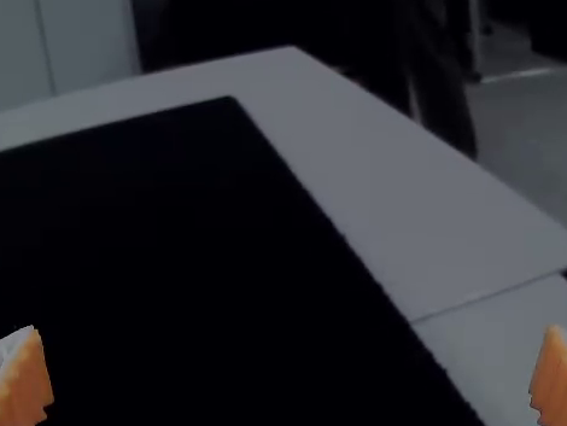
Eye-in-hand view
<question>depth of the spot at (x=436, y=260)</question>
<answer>I'd say 528 millimetres.</answer>
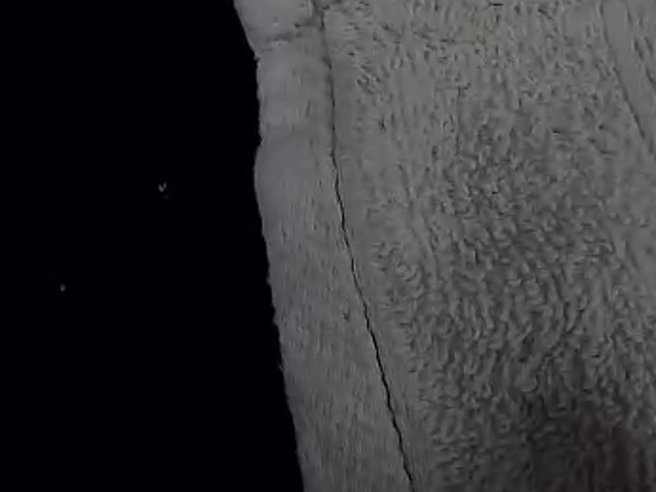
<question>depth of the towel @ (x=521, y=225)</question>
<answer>I'd say 144 millimetres.</answer>
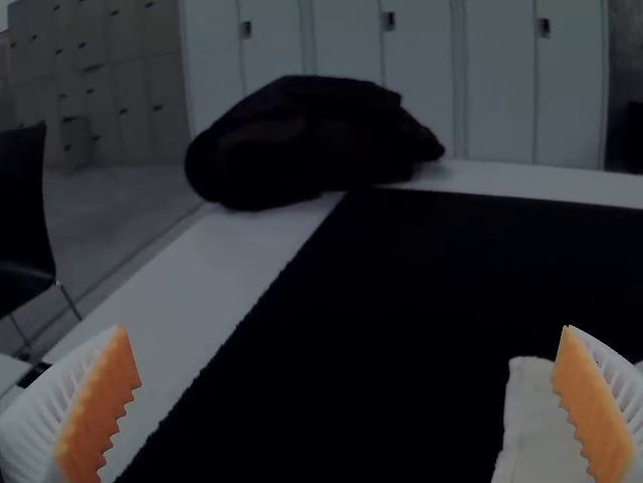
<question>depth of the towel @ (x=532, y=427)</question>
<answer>I'd say 379 millimetres.</answer>
